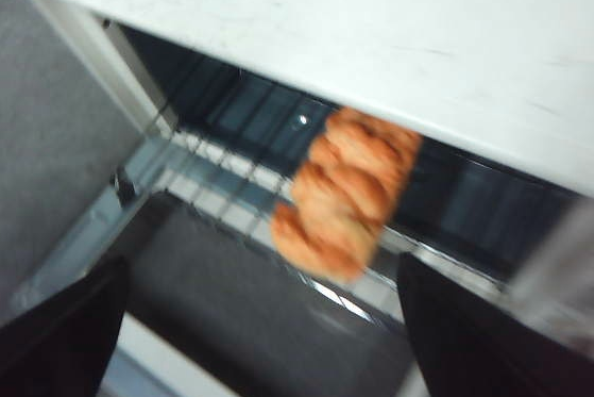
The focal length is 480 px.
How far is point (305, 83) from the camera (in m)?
0.188
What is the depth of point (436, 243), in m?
0.299
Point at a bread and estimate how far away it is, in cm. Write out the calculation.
Pixel: (346, 188)
Edges: (296, 174), (390, 215)
Size in pixels = sqrt((390 - 296)^2 + (215 - 174)^2) = 103 px
Physical size ≈ 5.4 cm
Depth = focal length * physical size / size in pixels = 480 * 5.4 / 103 = 25.2 cm
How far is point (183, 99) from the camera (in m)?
0.370
